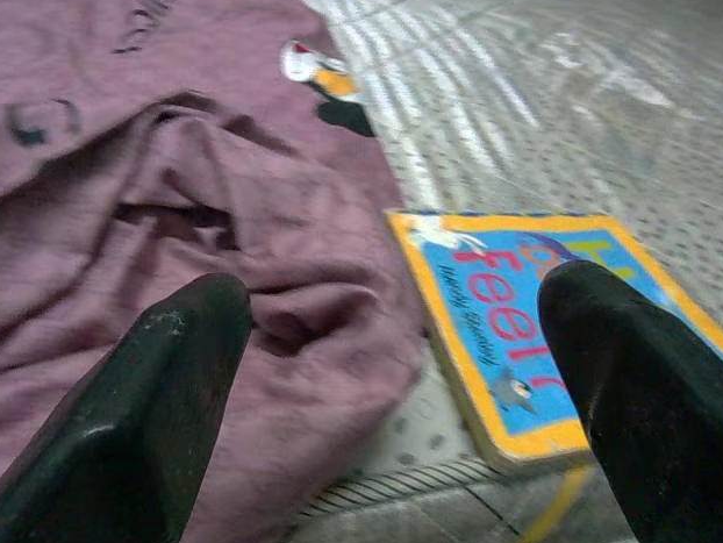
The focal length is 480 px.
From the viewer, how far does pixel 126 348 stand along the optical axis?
6.8 centimetres

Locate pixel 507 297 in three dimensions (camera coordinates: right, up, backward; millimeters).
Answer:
(82, -15, -267)

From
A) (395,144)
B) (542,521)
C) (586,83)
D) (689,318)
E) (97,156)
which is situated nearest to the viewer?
(97,156)

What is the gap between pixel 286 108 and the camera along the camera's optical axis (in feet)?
1.157

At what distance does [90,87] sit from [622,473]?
38.0 cm

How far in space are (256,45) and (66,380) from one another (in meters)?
0.329

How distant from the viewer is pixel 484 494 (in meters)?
0.203

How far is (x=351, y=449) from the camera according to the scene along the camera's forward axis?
0.161m

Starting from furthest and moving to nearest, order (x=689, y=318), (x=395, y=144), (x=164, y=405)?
(x=395, y=144) → (x=689, y=318) → (x=164, y=405)

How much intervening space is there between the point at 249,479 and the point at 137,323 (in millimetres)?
91

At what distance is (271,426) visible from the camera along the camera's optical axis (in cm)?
15.4

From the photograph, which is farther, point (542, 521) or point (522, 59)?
point (522, 59)

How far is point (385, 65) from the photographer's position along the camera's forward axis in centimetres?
48.7

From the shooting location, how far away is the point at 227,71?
0.374 meters

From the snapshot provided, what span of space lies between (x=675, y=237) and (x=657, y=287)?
0.271ft

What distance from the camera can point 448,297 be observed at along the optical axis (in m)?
0.256

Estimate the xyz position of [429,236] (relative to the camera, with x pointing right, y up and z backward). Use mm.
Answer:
(42, 21, -291)

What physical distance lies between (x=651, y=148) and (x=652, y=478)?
0.484 meters

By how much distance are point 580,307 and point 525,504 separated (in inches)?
6.40

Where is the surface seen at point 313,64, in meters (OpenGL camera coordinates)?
(-0.042, 0.178, -0.408)

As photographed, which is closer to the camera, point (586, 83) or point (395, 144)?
point (395, 144)

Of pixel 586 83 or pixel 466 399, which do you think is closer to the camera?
pixel 466 399

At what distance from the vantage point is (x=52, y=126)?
18.0 centimetres
